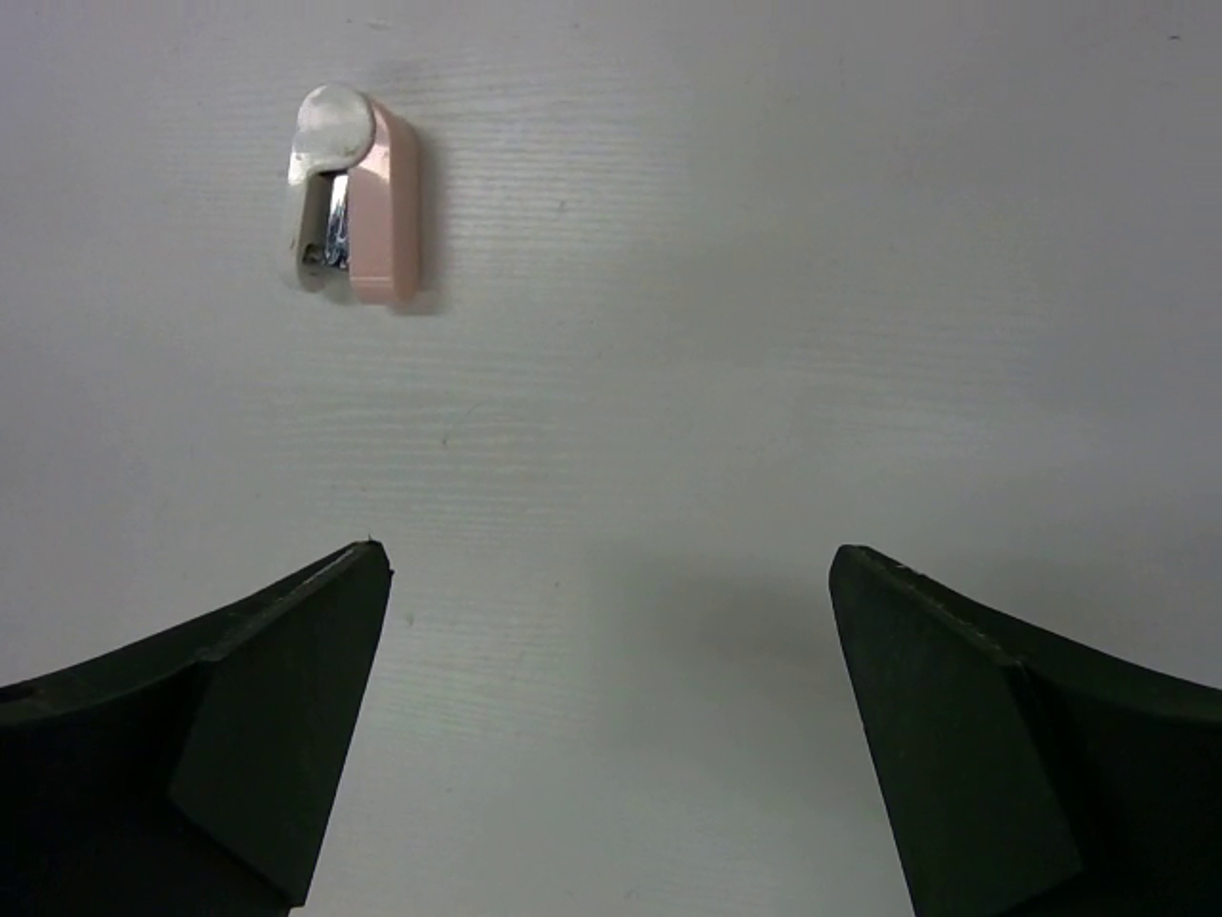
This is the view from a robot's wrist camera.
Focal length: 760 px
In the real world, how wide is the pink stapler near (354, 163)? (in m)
0.040 m
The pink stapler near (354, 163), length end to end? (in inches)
That's around 2.4 in.
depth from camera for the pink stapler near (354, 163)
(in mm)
It's about 232 mm away.
